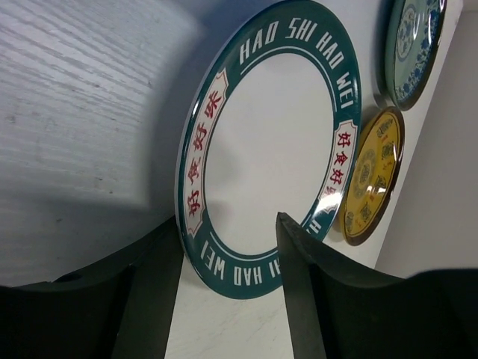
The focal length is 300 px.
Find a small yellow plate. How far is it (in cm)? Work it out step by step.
Location: (379, 160)
Edges: (354, 244), (392, 107)
Size in pixels = sqrt((392 - 354)^2 + (244 - 107)^2) = 142 px
Physical size: about 15.0 cm
Depth = focal length * physical size / size in pixels = 300 * 15.0 / 142 = 31.7 cm
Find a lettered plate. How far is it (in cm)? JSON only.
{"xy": [272, 126], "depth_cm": 18.0}
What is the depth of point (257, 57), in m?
0.149
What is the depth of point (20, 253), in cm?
10.1
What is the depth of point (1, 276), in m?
0.099
